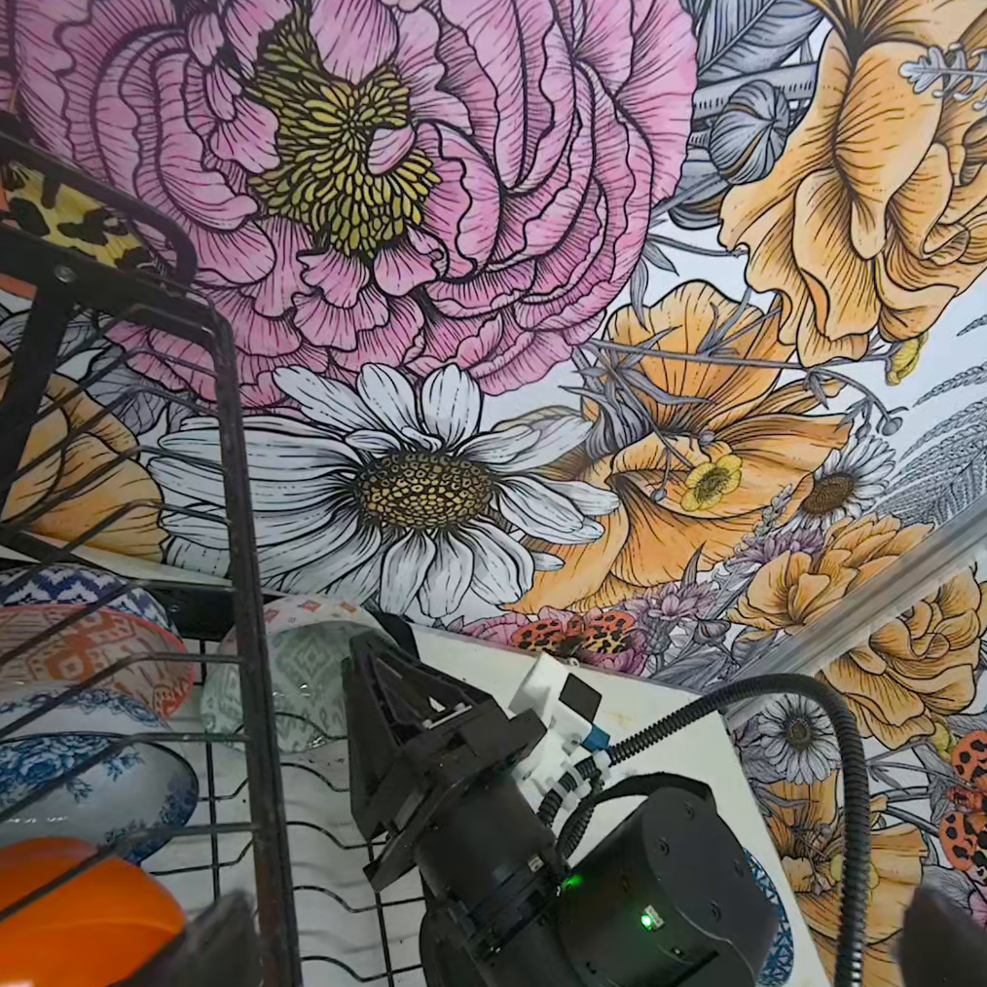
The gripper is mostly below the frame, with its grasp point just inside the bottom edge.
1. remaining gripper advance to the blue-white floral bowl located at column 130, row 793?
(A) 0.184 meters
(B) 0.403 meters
A
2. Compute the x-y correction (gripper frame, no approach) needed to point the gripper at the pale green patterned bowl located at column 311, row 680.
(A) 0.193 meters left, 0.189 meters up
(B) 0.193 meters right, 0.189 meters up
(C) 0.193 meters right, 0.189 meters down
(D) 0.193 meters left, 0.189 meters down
D
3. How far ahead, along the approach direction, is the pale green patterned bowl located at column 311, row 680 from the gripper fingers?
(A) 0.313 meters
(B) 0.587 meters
A
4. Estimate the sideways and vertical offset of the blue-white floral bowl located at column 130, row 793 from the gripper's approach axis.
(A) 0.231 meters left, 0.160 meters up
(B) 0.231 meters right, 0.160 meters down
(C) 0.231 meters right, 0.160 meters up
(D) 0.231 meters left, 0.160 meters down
D
